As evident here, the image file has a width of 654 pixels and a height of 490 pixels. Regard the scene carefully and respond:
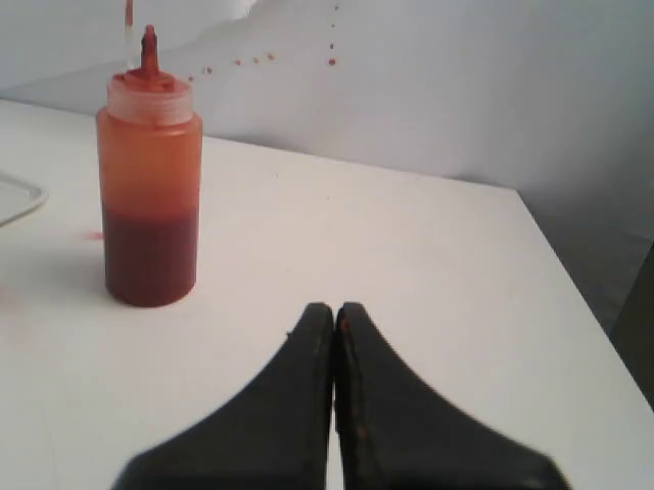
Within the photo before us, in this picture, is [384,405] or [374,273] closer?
[384,405]

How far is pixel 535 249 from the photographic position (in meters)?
0.590

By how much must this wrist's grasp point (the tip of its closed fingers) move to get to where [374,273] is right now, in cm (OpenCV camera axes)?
(4.5, 1.4, 36.9)

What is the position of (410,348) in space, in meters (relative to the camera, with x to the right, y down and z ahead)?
(0.067, 0.099, 0.404)

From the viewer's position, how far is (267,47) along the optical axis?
0.659 metres

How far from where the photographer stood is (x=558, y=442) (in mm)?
346

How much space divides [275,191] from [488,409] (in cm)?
35.0

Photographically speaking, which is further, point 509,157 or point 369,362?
point 509,157

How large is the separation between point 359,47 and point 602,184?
0.390 m

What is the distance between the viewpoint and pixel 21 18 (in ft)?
2.151

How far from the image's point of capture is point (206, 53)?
66.5cm

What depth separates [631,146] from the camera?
0.682 meters

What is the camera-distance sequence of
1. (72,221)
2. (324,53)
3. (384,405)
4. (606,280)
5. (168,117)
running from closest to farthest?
(384,405), (168,117), (72,221), (324,53), (606,280)

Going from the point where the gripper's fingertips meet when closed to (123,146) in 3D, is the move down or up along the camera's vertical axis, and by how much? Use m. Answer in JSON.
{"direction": "up", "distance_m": 0.084}

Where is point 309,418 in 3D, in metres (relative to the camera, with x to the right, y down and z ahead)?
(-0.002, 0.026, 0.068)

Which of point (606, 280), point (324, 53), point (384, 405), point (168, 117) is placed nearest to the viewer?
point (384, 405)

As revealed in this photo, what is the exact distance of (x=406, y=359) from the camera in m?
0.391

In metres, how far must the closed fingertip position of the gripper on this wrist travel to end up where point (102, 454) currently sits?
0.228

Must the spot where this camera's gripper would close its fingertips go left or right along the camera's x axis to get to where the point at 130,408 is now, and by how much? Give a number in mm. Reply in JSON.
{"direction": "left", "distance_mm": 122}

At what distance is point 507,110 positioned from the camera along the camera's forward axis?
67.8 centimetres

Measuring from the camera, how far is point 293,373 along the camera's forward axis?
0.083 metres

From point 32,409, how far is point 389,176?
0.519m

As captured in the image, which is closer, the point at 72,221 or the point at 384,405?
the point at 384,405

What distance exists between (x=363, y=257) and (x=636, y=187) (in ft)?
1.474

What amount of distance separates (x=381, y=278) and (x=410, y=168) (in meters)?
0.290

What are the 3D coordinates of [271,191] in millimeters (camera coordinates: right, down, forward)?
(-67, -40, 608)
